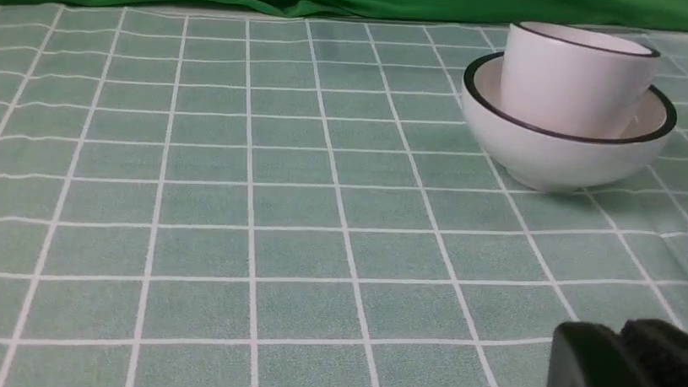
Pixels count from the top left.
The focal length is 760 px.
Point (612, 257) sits 0.383 m from the camera.
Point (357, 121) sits 0.473 m from the camera.
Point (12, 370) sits 0.281 m from the camera.
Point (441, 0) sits 0.624 m from the camera.
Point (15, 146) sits 0.406 m from the camera.
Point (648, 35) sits 0.652 m from the camera.
